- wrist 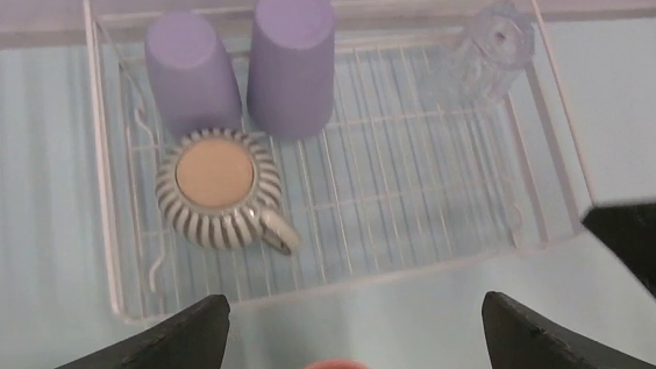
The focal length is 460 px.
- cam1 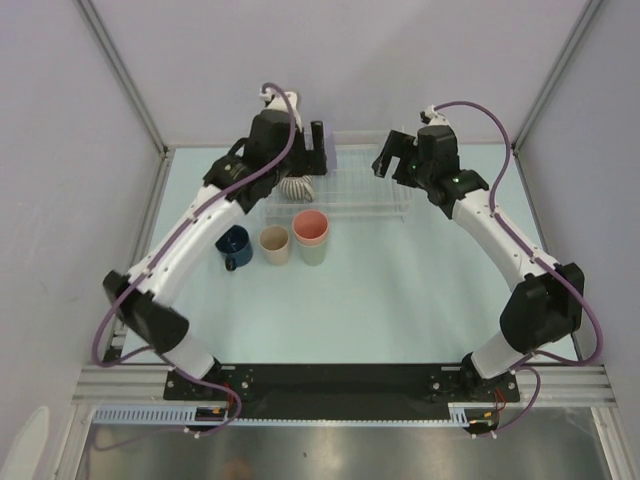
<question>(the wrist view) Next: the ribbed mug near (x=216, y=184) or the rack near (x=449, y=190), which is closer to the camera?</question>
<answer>the ribbed mug</answer>
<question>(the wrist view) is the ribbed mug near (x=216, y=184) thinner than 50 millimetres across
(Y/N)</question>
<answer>N</answer>
